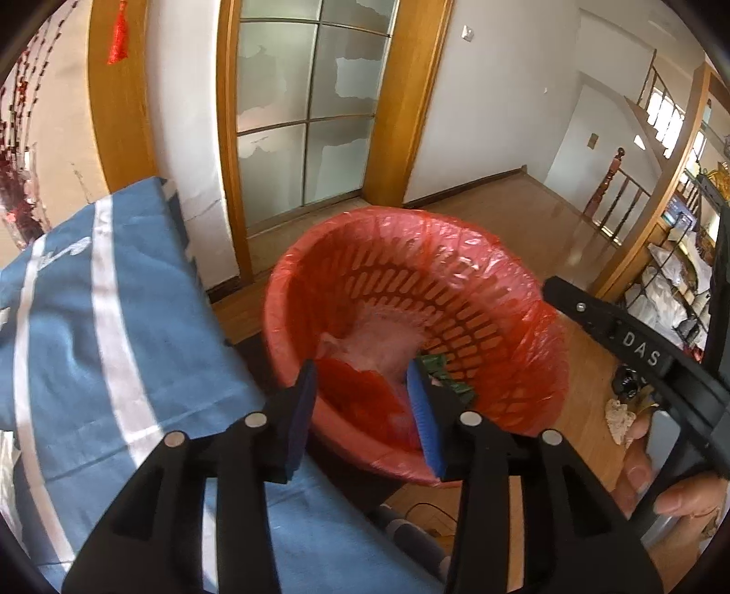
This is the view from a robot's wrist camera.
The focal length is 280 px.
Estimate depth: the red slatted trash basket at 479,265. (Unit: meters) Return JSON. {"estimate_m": 0.318}
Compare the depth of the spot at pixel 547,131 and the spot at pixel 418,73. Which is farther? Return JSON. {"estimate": "spot at pixel 547,131"}
